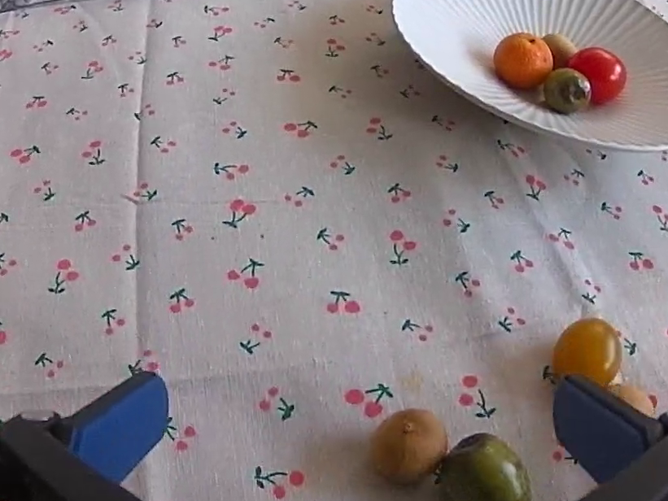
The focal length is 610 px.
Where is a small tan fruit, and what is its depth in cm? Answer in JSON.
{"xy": [408, 446], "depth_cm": 19.7}
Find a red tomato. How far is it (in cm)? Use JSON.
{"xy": [602, 68], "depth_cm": 34.3}
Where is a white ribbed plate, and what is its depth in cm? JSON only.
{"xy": [457, 6], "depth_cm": 38.3}
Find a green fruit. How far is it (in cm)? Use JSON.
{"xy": [480, 476], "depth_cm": 19.1}
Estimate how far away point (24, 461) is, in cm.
7.5
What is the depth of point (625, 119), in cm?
33.9
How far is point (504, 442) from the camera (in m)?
0.202
